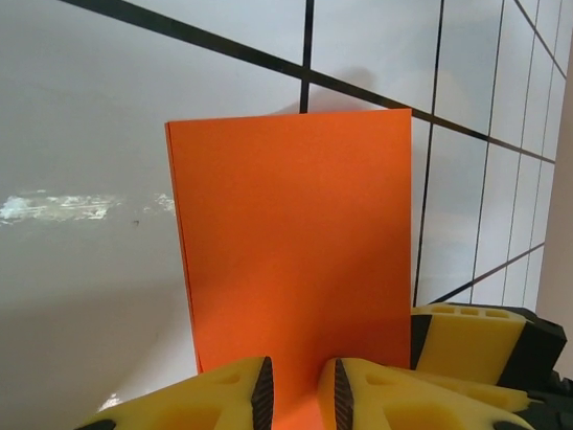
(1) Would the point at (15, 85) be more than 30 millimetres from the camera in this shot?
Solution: Yes
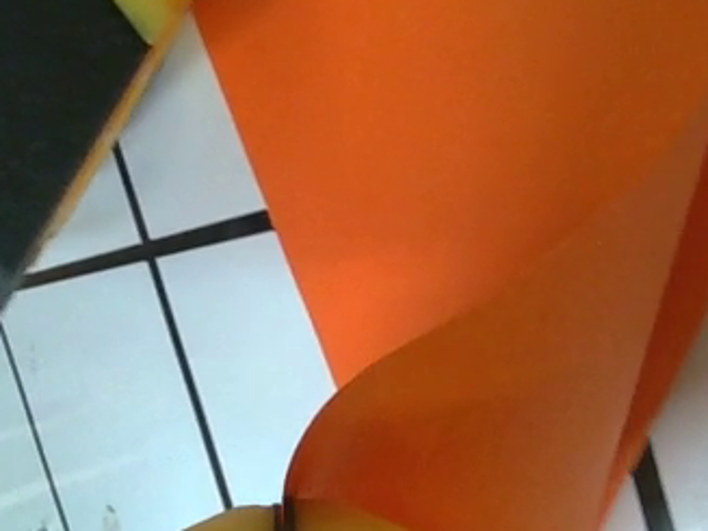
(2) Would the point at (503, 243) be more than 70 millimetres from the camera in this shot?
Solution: Yes
